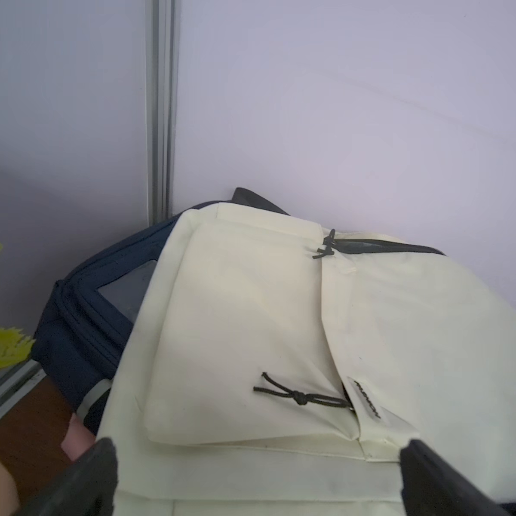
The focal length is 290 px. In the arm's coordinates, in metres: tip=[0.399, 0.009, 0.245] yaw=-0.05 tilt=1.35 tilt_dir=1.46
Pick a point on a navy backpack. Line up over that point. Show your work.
Navy backpack: pixel (84, 322)
Going straight down, the gripper lands at: (204, 512)
Gap right in the image ≈ -0.124 m
Gap up in the image ≈ 0.133 m
Image right, in the arm's axes = (cos(yaw), sin(yaw)) = (cos(-0.05), sin(-0.05)) = (0.999, -0.050)
Image up, in the arm's axes = (-sin(yaw), cos(yaw)) = (0.050, 0.999)
Move = gap right * image right + gap up * image up = -0.124 * (0.999, -0.050) + 0.133 * (0.050, 0.999) = (-0.117, 0.139) m
Target = tip + move = (0.399, 0.009) + (-0.117, 0.139) = (0.282, 0.148) m
Length of the move = sqrt((-0.117)^2 + 0.139^2) = 0.182 m
Already lined up (within 0.02 m)? 0.182 >= 0.02, so no
